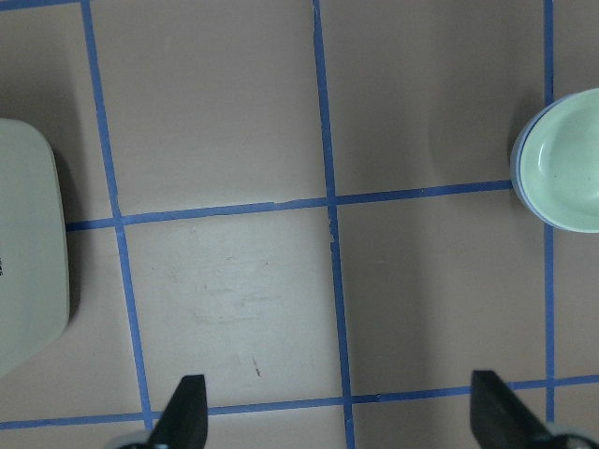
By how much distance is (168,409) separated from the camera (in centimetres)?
12.2

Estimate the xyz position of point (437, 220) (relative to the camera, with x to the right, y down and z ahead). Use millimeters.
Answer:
(151, -7, 484)

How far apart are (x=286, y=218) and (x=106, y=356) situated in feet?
0.885

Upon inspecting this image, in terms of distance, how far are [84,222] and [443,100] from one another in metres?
0.417

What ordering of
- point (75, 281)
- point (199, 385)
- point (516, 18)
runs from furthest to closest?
point (75, 281) → point (516, 18) → point (199, 385)

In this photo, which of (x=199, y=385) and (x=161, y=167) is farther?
(x=161, y=167)

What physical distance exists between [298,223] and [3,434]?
0.445 meters

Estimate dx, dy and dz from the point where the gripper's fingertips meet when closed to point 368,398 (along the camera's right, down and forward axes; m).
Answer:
(0.066, 0.147, 0.355)

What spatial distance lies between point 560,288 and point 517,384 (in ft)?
0.408

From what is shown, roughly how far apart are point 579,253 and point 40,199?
57.9 centimetres

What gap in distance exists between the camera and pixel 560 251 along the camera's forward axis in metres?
0.489

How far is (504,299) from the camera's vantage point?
497 millimetres

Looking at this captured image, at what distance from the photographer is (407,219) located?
1.588 feet

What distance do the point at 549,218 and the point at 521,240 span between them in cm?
6.8

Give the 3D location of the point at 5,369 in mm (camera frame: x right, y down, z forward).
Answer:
(-261, 127, 380)

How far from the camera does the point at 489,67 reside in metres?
0.460

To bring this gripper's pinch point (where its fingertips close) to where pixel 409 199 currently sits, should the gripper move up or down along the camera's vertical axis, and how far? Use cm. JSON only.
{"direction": "up", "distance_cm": 8.7}

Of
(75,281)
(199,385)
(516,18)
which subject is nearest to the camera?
(199,385)

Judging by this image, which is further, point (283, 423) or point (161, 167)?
point (283, 423)

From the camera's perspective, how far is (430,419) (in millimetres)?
519

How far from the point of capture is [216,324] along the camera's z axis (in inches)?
19.81

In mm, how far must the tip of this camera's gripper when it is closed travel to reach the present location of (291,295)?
339

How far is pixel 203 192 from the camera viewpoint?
481mm

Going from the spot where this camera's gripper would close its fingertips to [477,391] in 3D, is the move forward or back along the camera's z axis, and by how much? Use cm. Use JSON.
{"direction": "back", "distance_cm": 2.0}

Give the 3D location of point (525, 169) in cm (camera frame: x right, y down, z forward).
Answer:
(22.5, -5.7, 43.6)

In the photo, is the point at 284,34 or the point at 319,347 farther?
the point at 319,347

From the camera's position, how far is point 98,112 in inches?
18.49
